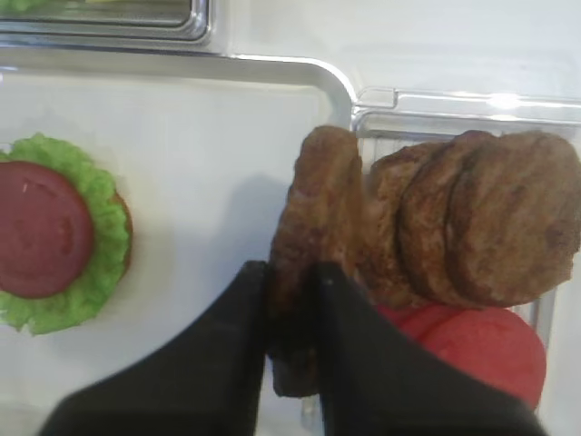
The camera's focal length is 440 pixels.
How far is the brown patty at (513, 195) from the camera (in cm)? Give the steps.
Physical size ≈ 8.8 cm
Endpoints: (513, 134), (513, 304)
Size in the image = 304 - 134 = 170 px
Distance from the camera = focal length · physical size / size in the image = 440 · 8.8 / 170 = 22.8 cm
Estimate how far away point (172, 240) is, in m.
0.287
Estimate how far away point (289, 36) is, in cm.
26.7
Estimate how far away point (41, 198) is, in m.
0.265
